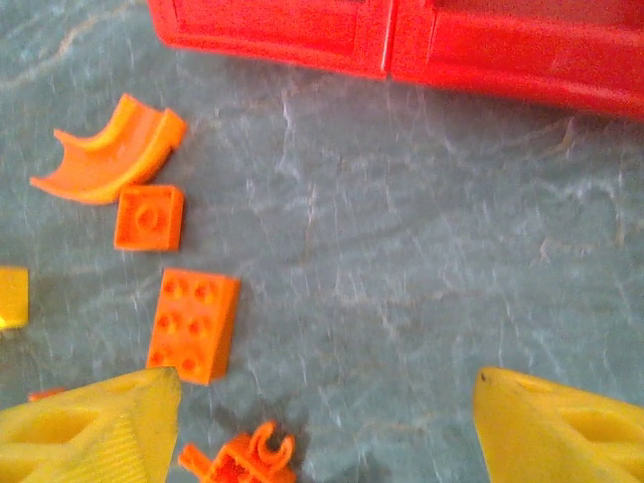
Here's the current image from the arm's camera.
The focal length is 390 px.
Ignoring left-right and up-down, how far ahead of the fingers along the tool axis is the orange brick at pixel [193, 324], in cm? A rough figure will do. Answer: 7 cm
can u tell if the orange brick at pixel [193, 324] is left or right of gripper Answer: left
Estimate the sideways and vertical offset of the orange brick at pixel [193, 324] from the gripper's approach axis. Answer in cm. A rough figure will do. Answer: left: 6 cm, down: 4 cm
